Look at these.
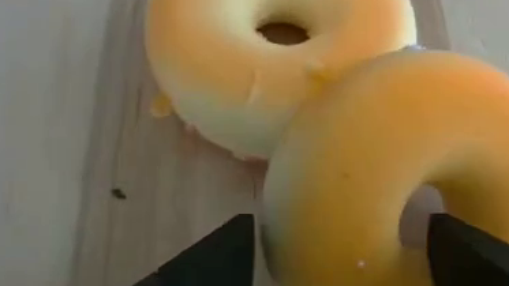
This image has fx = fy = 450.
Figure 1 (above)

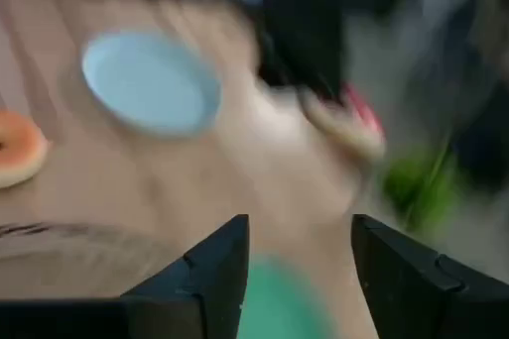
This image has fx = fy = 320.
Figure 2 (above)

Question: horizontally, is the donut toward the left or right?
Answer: Left.

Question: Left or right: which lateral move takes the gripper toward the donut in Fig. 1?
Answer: Right.

